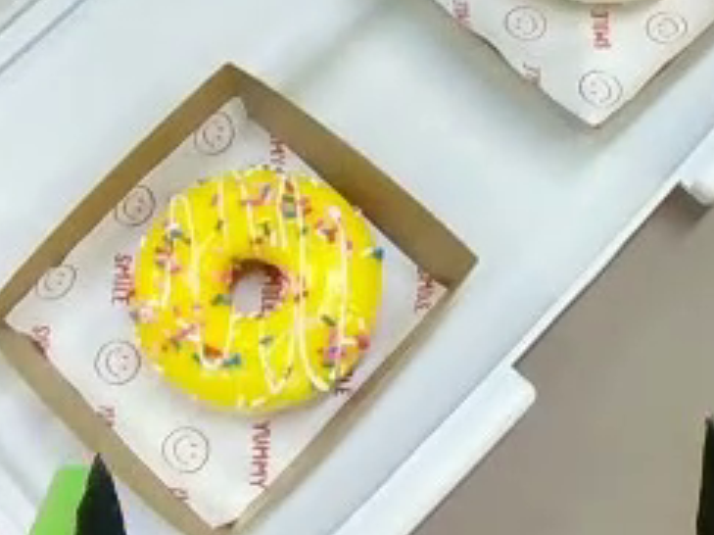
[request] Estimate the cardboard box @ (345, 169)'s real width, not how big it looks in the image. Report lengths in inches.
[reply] about 5.9 in
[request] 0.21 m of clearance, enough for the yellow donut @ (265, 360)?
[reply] yep
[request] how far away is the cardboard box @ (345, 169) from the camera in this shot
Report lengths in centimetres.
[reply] about 40.9 cm
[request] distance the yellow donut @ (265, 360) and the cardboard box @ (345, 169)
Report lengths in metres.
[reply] about 0.082 m
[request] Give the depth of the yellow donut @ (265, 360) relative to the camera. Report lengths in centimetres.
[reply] about 36.8 cm
